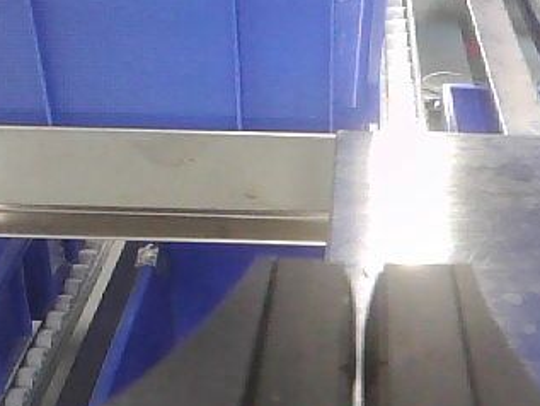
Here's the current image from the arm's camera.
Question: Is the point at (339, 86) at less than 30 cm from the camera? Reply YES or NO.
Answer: NO

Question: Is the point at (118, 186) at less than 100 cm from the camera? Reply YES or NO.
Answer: YES

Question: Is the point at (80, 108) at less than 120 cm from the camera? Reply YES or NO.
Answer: YES

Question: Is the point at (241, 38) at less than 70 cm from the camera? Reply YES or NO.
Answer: YES

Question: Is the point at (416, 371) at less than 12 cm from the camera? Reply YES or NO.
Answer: YES

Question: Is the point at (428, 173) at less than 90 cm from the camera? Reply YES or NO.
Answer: YES

